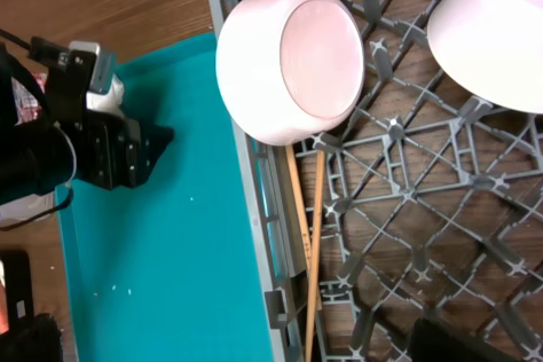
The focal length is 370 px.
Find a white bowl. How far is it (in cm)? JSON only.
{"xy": [289, 47], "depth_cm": 24.1}
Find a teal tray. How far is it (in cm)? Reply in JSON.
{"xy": [168, 319], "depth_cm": 44.5}
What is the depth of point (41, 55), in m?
0.326
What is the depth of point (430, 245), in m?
0.318
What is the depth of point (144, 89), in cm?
44.6
